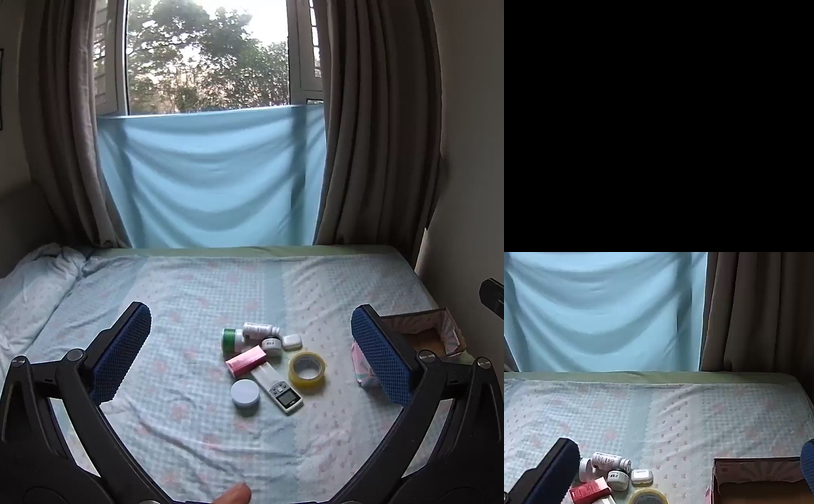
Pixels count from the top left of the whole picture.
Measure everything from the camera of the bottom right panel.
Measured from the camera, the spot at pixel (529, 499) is seventy-five millimetres away.
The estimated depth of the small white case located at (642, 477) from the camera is six hundred sixty-five millimetres.
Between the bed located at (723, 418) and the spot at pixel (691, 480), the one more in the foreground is the spot at pixel (691, 480).
